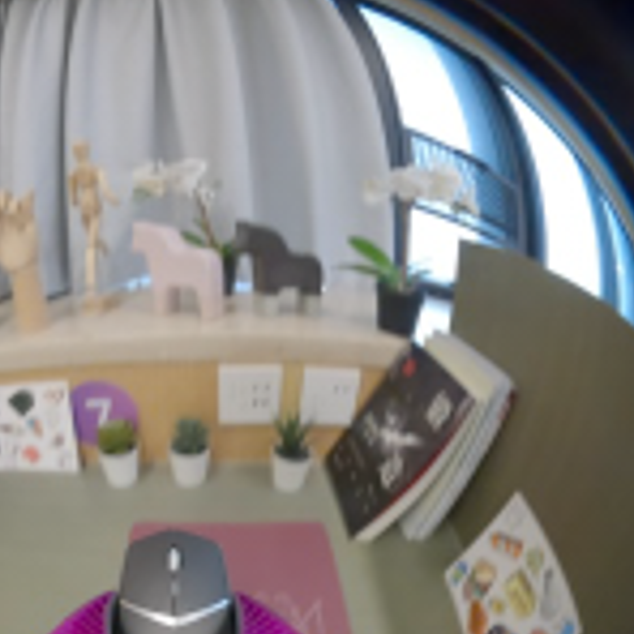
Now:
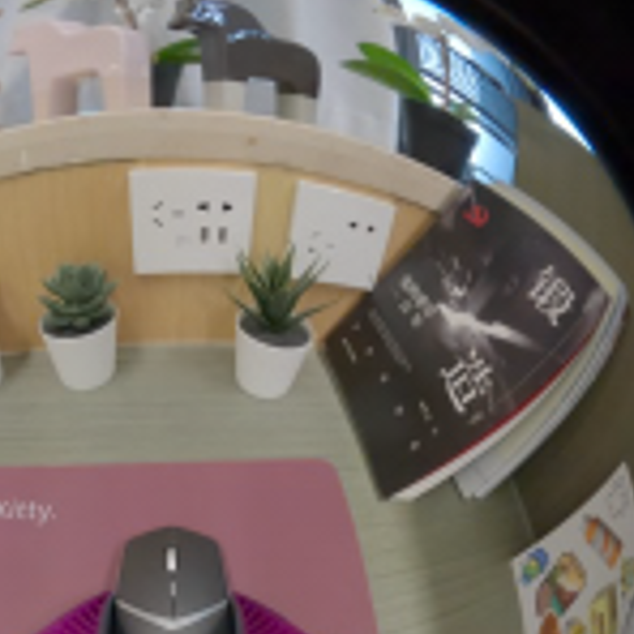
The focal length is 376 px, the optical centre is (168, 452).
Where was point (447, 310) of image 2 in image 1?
[386, 432]
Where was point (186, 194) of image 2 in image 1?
[246, 381]
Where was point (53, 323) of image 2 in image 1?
[174, 447]
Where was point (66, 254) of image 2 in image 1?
[182, 409]
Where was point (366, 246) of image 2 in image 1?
[344, 399]
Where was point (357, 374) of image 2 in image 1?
[342, 475]
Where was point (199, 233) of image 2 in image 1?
[252, 402]
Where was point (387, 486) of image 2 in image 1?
[353, 532]
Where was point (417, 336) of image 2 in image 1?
[370, 450]
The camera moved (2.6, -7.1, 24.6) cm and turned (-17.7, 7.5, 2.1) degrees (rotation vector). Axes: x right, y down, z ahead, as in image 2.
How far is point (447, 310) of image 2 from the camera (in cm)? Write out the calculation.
Same point in image 1: (386, 432)
Lens distortion: too large to triangulate
Estimated depth ~ 20.1 cm
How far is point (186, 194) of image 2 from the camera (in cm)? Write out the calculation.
Same point in image 1: (246, 381)
Lens distortion: too large to triangulate
Estimated depth ~ 22.3 cm
